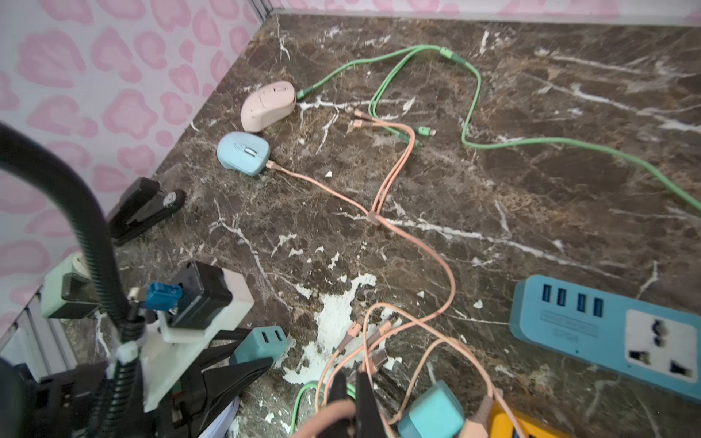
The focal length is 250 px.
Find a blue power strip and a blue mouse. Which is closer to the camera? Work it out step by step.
Blue power strip: at (631, 339), depth ≈ 17.1 cm
Blue mouse: at (242, 149), depth ≈ 37.4 cm
Compare the depths: 17.1 < 37.4
Closer: blue power strip
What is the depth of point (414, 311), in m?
0.249
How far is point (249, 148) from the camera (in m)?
0.375
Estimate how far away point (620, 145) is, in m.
0.240
